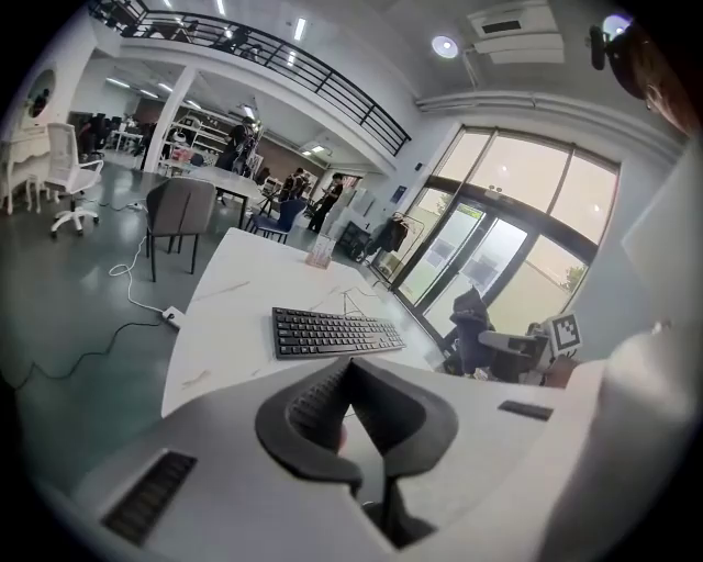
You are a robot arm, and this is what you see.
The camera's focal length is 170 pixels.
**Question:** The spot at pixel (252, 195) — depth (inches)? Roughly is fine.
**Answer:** 50in from the camera.

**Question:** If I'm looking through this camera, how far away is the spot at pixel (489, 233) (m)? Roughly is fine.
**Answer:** Maybe 2.28m.

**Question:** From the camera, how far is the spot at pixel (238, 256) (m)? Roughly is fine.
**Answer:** It's roughly 0.48m from the lens.

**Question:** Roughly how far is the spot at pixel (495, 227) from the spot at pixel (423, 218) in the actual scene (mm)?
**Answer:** 1534mm or so.

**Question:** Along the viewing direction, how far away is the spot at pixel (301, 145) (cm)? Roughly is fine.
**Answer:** Close to 480cm.

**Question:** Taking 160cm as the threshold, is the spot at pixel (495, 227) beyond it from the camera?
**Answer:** yes

